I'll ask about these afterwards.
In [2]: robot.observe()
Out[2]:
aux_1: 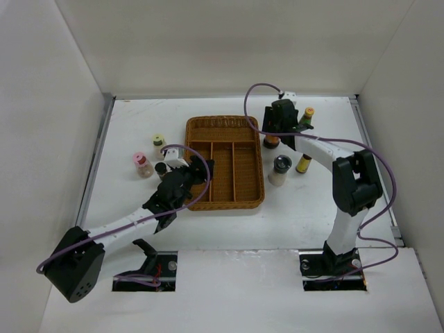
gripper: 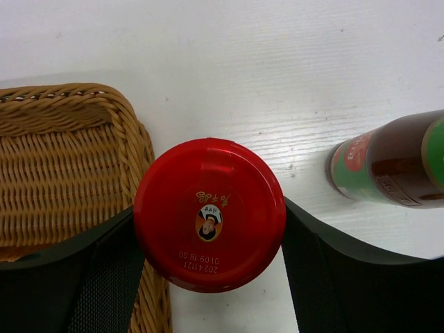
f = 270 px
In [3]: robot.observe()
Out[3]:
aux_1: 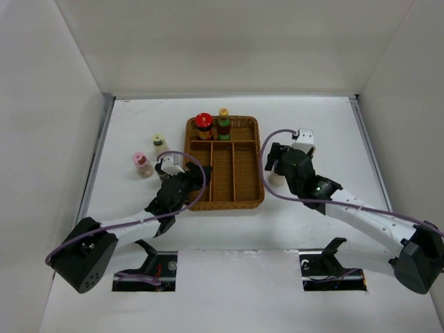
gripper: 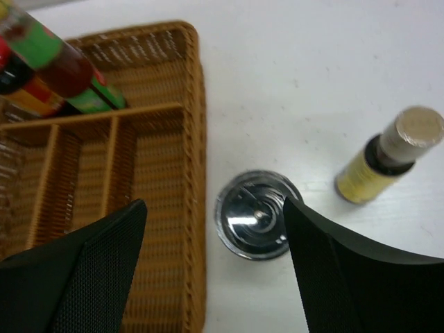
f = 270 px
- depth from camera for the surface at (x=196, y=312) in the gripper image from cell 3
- As far as I can tell, the surface at (x=196, y=312) in the gripper image from cell 3 is 24.1cm from the camera.
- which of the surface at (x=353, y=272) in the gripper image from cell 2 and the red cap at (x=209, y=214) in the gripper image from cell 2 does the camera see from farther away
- Ranking the surface at (x=353, y=272) in the gripper image from cell 2 and the red cap at (x=209, y=214) in the gripper image from cell 2 by depth, the farther comes out as the red cap at (x=209, y=214) in the gripper image from cell 2.
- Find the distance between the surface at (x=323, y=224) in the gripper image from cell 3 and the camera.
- Seen from the camera, the surface at (x=323, y=224) in the gripper image from cell 3 lies at a depth of 10.1cm.
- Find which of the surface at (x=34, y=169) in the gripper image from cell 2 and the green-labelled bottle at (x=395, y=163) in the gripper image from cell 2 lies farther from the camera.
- In terms of distance to the camera, between the surface at (x=34, y=169) in the gripper image from cell 2 and the green-labelled bottle at (x=395, y=163) in the gripper image from cell 2 the larger belongs to the surface at (x=34, y=169) in the gripper image from cell 2.
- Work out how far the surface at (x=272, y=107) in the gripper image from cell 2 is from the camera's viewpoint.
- Along the camera's viewing axis, the surface at (x=272, y=107) in the gripper image from cell 2 is 25.1cm out.
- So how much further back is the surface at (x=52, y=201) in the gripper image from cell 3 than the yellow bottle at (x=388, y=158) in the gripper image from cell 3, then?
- The depth of the surface at (x=52, y=201) in the gripper image from cell 3 exceeds that of the yellow bottle at (x=388, y=158) in the gripper image from cell 3 by 13.7cm.
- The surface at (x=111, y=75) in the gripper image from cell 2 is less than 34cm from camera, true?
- yes
